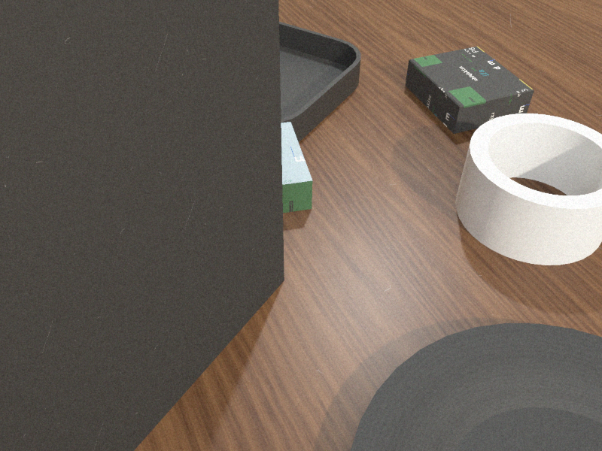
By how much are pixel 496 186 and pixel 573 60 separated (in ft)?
0.94

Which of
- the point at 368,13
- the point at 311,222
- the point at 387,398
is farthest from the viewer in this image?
the point at 368,13

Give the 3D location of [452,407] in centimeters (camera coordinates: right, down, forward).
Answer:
(7.4, 8.9, 28.4)

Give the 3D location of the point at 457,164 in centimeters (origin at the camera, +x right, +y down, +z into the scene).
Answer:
(11.9, -4.6, 43.8)

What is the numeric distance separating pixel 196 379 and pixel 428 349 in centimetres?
12.2

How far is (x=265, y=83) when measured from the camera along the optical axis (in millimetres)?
249

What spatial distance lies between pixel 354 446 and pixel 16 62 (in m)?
0.21

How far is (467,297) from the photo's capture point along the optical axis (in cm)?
34.6

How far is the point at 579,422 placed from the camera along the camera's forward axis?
0.28 m

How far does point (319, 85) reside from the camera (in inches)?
20.24

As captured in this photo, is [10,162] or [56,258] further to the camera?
[56,258]

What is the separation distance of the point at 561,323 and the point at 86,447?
25.8 cm

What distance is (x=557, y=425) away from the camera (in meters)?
0.28

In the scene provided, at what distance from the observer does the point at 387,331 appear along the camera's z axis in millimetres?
328

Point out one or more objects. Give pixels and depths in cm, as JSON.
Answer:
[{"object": "box", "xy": [466, 88], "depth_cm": 46.7}]

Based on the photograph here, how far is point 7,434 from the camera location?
0.20m

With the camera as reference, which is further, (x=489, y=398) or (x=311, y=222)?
(x=311, y=222)

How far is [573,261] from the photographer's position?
14.42 inches
